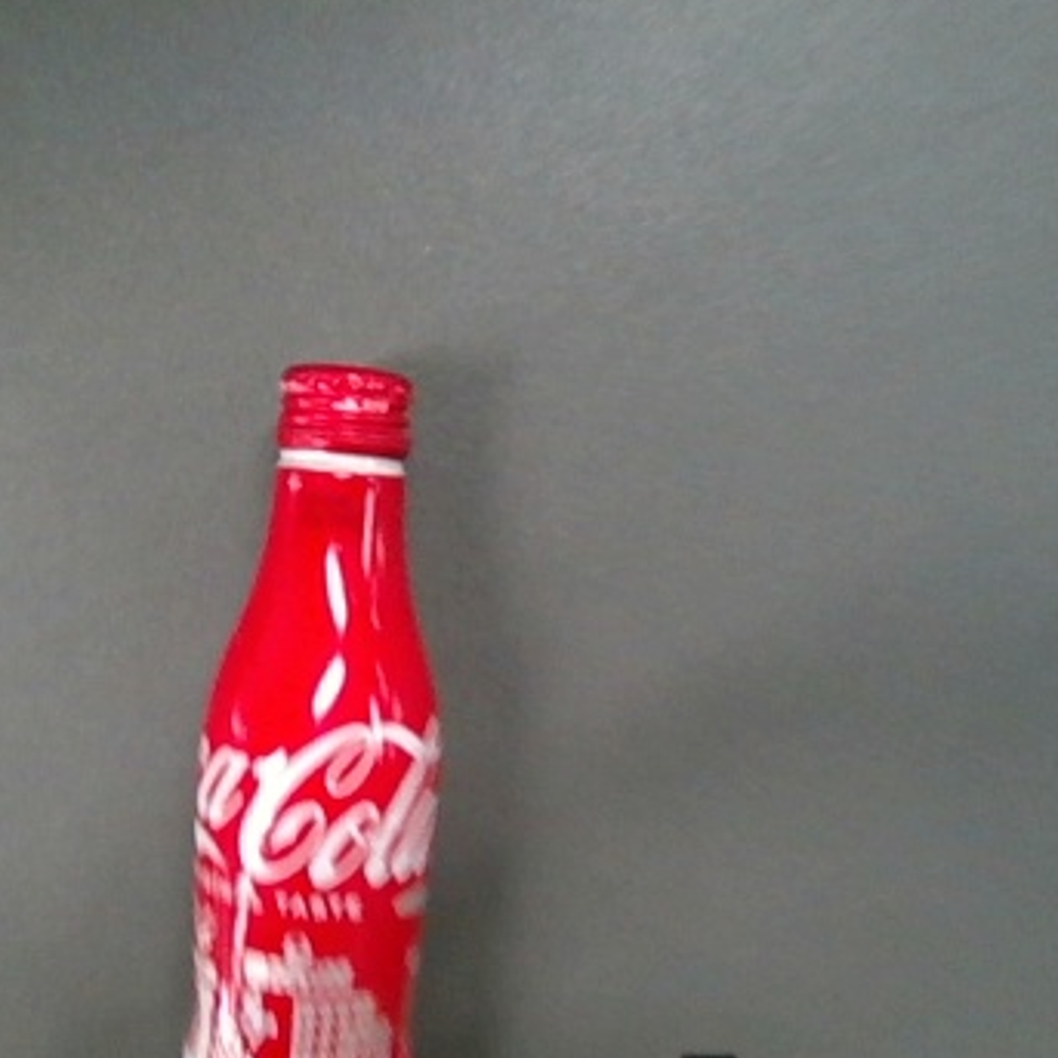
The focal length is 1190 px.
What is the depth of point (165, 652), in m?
0.282
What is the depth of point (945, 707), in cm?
27.5
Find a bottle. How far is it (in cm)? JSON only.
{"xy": [319, 754], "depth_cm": 23.1}
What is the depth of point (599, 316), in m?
0.267
